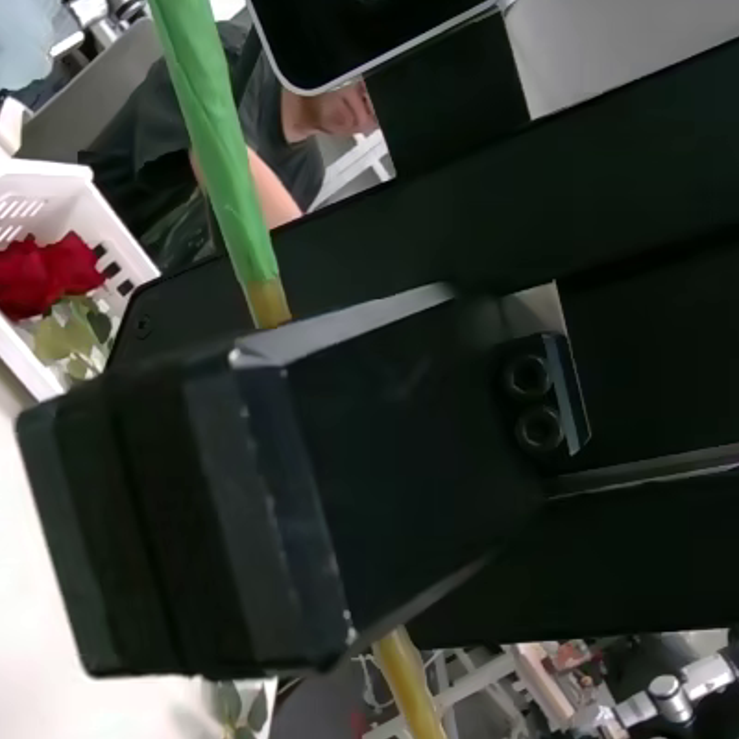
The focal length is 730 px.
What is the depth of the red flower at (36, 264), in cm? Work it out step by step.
Actual size ≈ 6.6 cm
Edges: (24, 239), (55, 303)
Size in the image = √((55 - 24)² + (303 - 239)²) = 71 px
Depth = focal length · actual size / size in the image = 730 · 6.6 / 71 = 67.9 cm
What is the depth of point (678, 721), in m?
1.978
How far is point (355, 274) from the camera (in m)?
0.100
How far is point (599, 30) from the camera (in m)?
4.111
